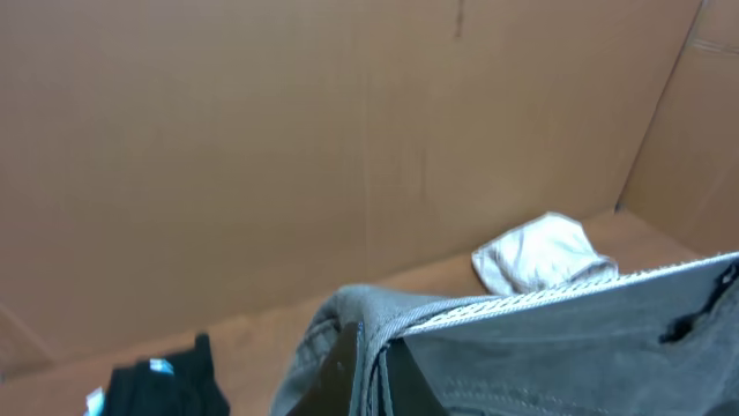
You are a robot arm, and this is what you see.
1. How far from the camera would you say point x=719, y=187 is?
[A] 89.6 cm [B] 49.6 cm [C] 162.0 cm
[A] 89.6 cm
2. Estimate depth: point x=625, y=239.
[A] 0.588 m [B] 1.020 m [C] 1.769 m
[B] 1.020 m
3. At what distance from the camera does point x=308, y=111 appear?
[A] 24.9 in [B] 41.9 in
[A] 24.9 in
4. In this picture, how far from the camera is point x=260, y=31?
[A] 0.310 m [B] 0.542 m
[B] 0.542 m
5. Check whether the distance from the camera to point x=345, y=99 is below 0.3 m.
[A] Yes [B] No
[B] No
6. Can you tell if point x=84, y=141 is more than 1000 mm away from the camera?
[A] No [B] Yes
[A] No
